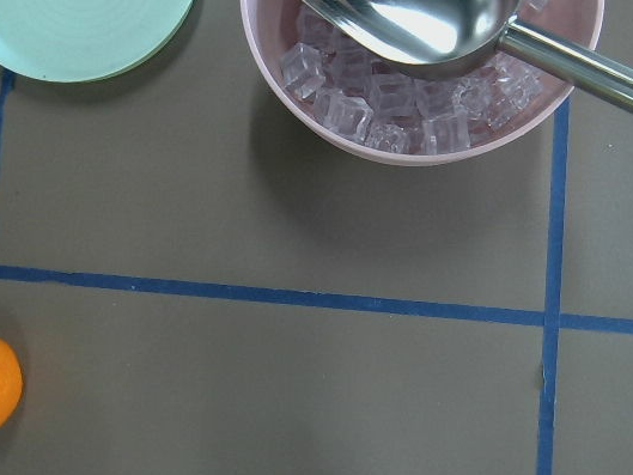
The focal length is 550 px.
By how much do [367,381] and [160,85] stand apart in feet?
0.841

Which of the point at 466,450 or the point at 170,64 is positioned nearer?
the point at 466,450

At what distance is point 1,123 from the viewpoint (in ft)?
1.336

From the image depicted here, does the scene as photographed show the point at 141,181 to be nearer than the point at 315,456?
No

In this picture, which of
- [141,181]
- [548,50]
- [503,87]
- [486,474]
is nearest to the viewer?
[548,50]

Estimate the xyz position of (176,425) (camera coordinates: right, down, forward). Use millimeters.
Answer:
(-95, 127, 374)

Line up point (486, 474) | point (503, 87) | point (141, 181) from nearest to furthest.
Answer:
point (503, 87) < point (486, 474) < point (141, 181)

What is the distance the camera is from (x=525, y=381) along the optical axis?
0.366m

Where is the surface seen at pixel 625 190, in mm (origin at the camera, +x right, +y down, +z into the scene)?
(214, -32, 377)

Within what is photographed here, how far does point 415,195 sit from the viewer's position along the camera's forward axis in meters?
0.385

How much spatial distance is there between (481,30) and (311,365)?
0.761 feet

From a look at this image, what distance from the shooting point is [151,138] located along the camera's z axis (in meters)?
0.400

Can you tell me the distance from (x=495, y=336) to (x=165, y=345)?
0.226 meters

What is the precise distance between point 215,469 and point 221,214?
0.567 ft

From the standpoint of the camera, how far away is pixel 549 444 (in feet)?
1.180

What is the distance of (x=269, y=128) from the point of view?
15.60 inches

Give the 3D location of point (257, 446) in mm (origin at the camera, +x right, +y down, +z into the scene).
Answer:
(-39, 141, 370)

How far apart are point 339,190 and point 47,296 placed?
21.6cm

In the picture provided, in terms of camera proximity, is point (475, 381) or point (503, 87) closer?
point (503, 87)

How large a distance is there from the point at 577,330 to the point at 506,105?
0.521 ft

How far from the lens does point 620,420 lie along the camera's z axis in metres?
0.360

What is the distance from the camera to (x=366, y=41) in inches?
12.01

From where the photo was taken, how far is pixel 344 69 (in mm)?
347
